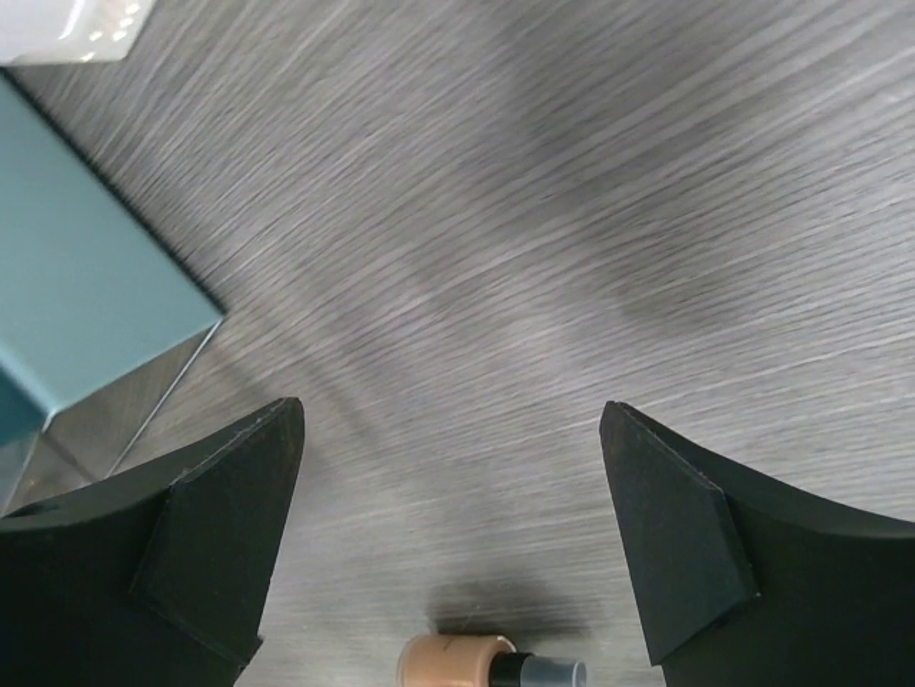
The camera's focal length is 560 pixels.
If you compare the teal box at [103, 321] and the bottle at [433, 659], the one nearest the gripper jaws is the teal box.
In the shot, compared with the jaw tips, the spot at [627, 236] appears higher.
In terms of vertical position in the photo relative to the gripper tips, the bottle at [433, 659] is further down.
